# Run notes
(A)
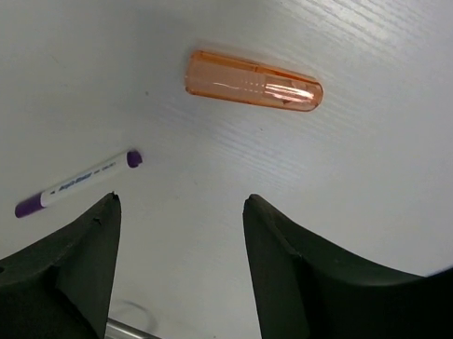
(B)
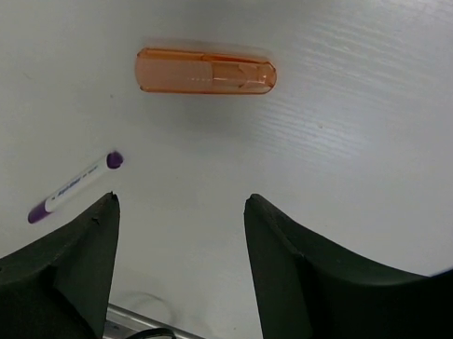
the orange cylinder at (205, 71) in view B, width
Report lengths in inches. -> Around 1.0 in
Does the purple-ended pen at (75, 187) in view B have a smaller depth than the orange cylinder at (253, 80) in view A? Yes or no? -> No
